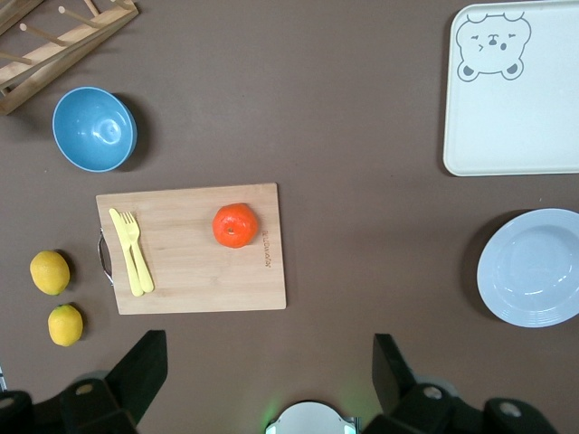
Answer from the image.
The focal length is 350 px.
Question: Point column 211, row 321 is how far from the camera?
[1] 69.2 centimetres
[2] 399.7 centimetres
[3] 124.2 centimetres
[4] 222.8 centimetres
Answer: [1]

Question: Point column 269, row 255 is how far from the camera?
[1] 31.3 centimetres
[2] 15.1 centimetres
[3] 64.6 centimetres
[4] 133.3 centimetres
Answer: [3]

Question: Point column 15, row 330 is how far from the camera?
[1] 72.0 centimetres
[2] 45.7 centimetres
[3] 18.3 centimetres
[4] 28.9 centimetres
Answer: [1]

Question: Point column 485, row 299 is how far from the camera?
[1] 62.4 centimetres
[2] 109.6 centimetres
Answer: [1]

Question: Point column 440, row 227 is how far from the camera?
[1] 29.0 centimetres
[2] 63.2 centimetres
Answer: [2]

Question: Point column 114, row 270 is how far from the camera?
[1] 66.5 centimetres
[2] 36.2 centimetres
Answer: [1]

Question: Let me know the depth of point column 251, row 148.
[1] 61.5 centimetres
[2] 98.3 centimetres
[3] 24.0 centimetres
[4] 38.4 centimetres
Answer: [1]

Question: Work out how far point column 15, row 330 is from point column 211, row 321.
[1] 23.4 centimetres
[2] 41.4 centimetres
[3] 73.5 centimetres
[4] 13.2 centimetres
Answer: [2]

